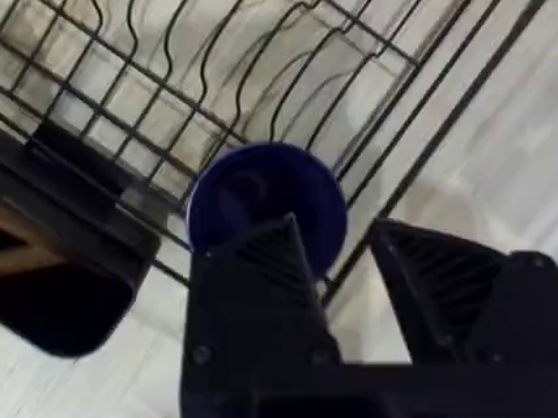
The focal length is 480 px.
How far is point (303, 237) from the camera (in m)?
0.249
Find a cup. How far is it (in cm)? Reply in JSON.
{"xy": [262, 192], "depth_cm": 26.0}
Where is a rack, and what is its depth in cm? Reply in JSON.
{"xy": [139, 47], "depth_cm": 33.6}
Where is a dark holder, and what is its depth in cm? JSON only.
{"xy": [80, 310], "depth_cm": 25.5}
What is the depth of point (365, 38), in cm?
33.7
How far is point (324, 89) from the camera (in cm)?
34.0
